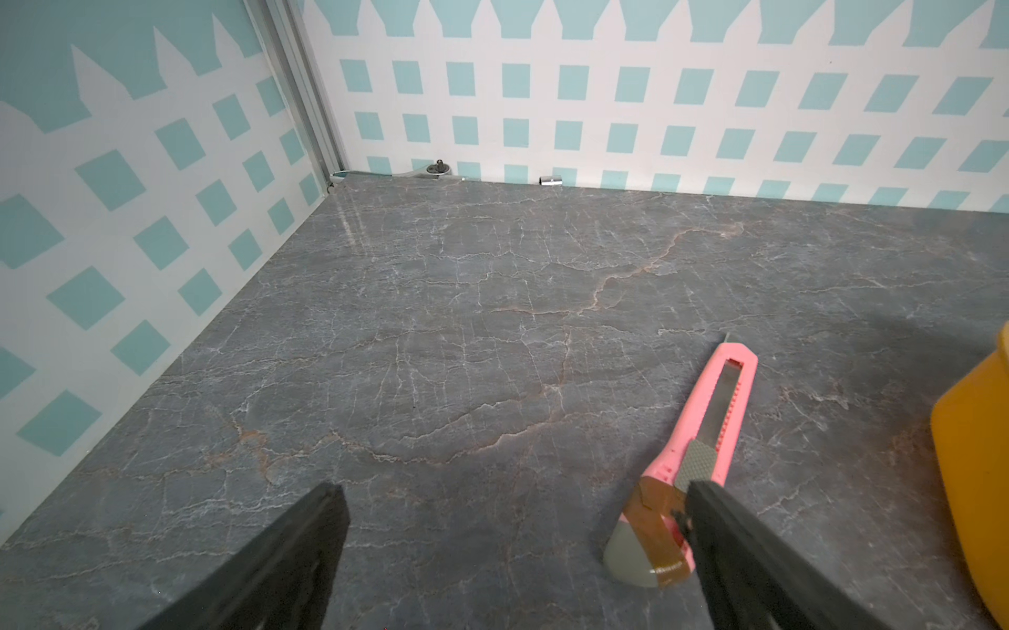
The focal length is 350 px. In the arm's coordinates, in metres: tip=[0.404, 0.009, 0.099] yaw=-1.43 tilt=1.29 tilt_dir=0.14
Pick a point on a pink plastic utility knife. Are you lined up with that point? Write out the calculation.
Pink plastic utility knife: pixel (646, 556)
Where the gripper would land if lowered vertically: (511, 585)
Gap right in the picture ≈ 0.058 m
Gap up in the picture ≈ 0.006 m
Picture right, in the arm's axes = (cos(yaw), sin(yaw)) = (cos(-1.43), sin(-1.43)) = (0.140, -0.990)
Picture up, in the arm's axes = (-sin(yaw), cos(yaw)) = (0.990, 0.140)
Move = gap right × picture right + gap up × picture up = 0.058 × (0.140, -0.990) + 0.006 × (0.990, 0.140) = (0.014, -0.057) m
New position = tip + move = (0.404, 0.009) + (0.014, -0.057) = (0.418, -0.048) m
Length of the move = √(0.014² + (-0.057)²) = 0.059 m
Lined up (within 0.02 m)? 0.059 ≥ 0.02, so no
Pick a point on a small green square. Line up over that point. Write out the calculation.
Small green square: pixel (142, 346)
Where the gripper would land if lowered vertically: (511, 585)
Gap right in the picture ≈ -0.282 m
Gap up in the picture ≈ 0.144 m
Picture right, in the arm's axes = (cos(yaw), sin(yaw)) = (cos(-1.43), sin(-1.43)) = (0.140, -0.990)
Picture up, in the arm's axes = (-sin(yaw), cos(yaw)) = (0.990, 0.140)
Move = gap right × picture right + gap up × picture up = -0.282 × (0.140, -0.990) + 0.144 × (0.990, 0.140) = (0.103, 0.299) m
New position = tip + move = (0.404, 0.009) + (0.103, 0.299) = (0.507, 0.308) m
Length of the move = √(0.103² + 0.299²) = 0.316 m
Lined up already (within 0.02 m)? 0.316 ≥ 0.02, so no
